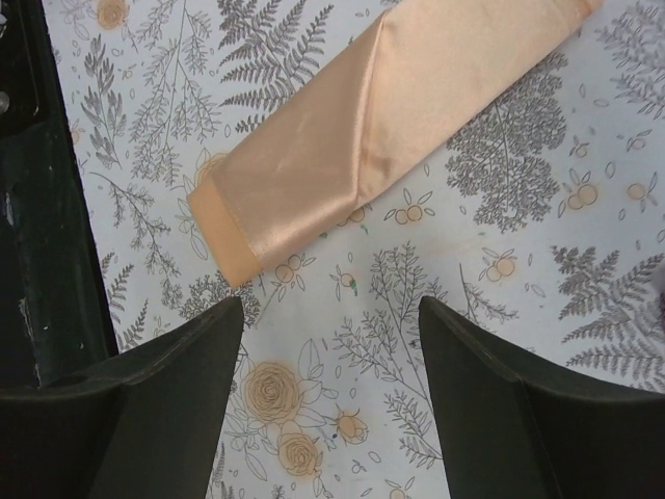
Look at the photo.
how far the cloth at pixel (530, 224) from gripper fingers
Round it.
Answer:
roughly 0.15 m
